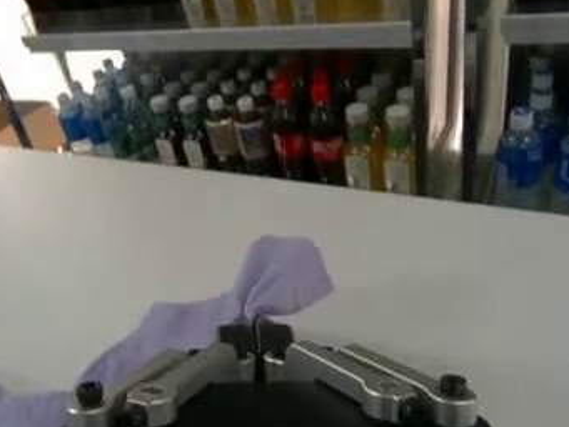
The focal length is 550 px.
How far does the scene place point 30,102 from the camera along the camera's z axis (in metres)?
2.255

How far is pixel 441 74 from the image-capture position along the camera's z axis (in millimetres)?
752

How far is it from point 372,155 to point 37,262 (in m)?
0.687

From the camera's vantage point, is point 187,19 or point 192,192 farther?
point 187,19

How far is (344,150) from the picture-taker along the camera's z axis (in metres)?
0.984

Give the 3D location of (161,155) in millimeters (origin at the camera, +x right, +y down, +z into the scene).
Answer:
(-278, -128, 1218)

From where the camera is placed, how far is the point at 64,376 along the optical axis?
28.0 cm

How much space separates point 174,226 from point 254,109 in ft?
2.252

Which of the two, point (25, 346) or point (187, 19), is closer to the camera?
point (25, 346)

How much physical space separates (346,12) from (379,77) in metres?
0.182

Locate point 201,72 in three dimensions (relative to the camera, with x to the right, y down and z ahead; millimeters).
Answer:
(-185, -309, 1205)

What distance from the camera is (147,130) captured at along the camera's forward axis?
1201 millimetres

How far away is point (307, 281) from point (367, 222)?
68mm

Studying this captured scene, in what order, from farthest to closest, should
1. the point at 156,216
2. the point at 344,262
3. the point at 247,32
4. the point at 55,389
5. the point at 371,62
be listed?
1. the point at 371,62
2. the point at 247,32
3. the point at 156,216
4. the point at 344,262
5. the point at 55,389

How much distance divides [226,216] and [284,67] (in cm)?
72.0

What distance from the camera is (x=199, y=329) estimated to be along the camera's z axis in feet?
0.944

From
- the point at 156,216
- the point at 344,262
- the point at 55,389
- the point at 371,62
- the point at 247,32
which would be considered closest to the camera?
the point at 55,389

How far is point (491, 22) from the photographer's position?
2.477 feet

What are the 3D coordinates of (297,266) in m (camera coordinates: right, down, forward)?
(0.006, 0.028, 0.291)

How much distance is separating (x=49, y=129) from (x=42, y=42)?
1.076 metres

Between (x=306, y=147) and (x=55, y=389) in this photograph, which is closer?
(x=55, y=389)

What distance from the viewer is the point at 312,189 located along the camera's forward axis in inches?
14.83

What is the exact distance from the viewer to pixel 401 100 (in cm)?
94.0
